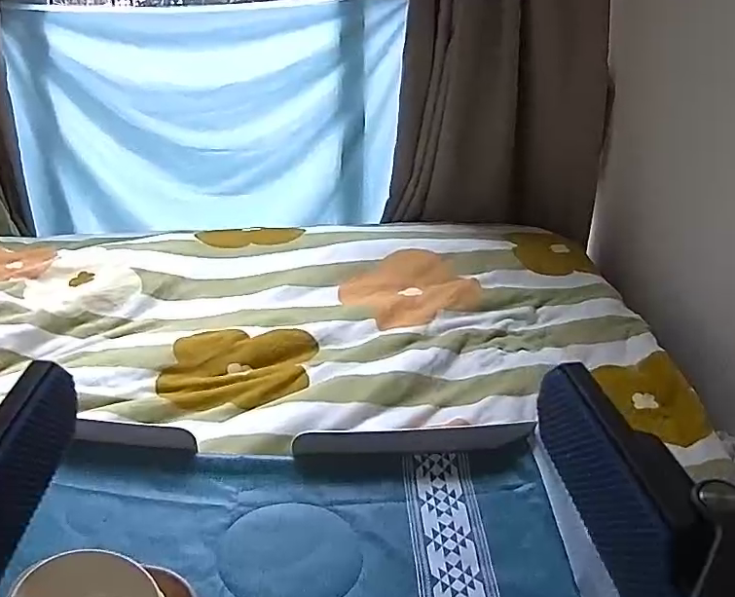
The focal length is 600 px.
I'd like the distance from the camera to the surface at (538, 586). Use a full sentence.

The surface at (538, 586) lies at roughly 502 mm from the camera.

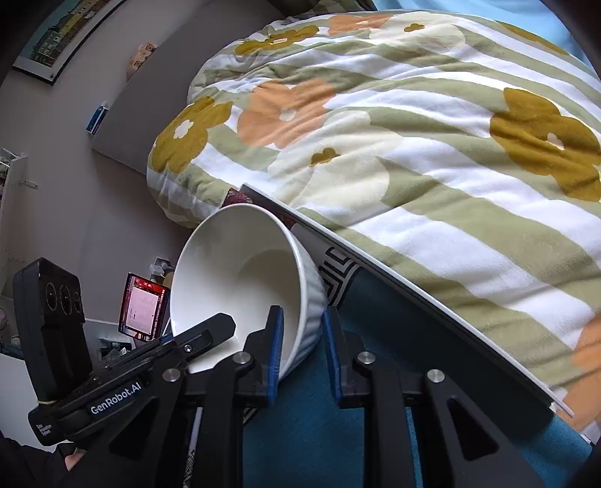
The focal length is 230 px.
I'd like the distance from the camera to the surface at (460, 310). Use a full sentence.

The surface at (460, 310) lies at roughly 242 mm from the camera.

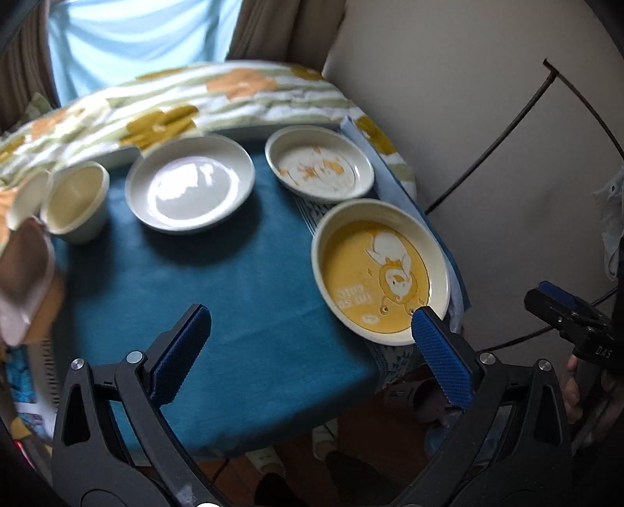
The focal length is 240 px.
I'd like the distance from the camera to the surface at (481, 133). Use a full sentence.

The surface at (481, 133) lies at roughly 606 mm from the camera.

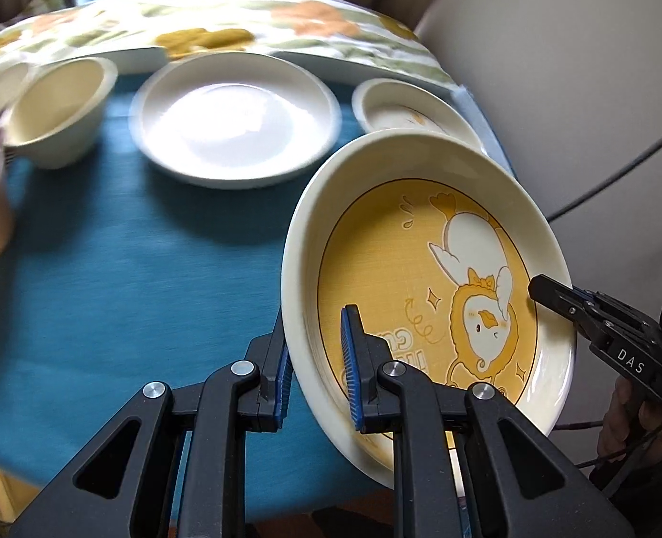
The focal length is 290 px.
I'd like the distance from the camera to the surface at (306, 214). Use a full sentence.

The surface at (306, 214) lies at roughly 118 mm from the camera.

